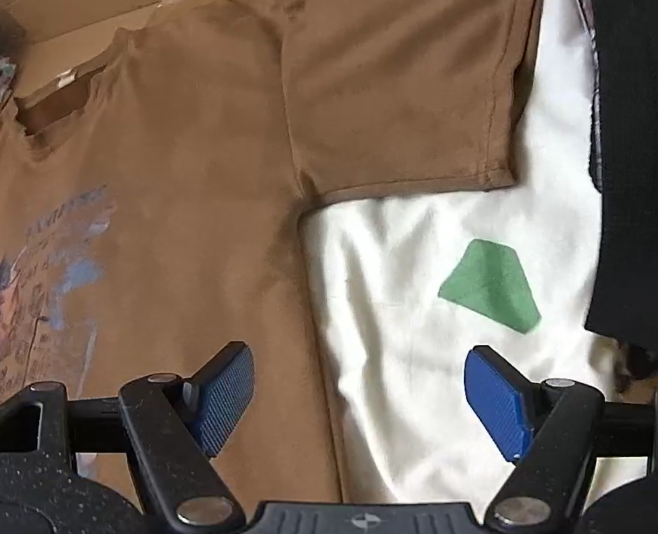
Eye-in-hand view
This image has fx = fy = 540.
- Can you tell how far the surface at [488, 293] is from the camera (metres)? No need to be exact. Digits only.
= 0.26
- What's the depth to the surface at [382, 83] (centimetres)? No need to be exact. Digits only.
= 32
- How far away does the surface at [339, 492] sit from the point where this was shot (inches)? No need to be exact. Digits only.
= 10
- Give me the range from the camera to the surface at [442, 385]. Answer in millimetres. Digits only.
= 252
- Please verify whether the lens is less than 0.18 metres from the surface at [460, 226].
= No.
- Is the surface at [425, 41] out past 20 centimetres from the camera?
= Yes.
